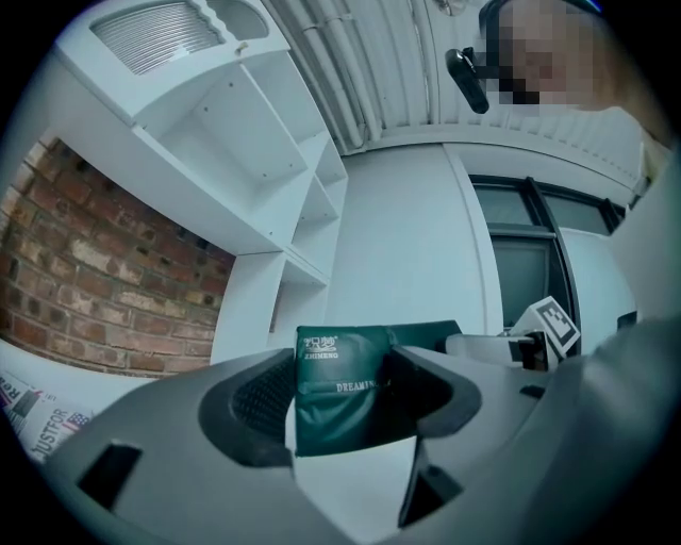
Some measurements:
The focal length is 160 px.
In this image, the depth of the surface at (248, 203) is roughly 52 centimetres.
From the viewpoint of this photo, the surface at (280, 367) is 7 centimetres away.
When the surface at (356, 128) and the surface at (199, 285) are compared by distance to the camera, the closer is the surface at (199, 285).
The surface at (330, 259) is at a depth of 68 centimetres.
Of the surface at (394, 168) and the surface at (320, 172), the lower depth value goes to the surface at (320, 172).
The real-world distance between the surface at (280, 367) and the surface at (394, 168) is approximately 153 centimetres.
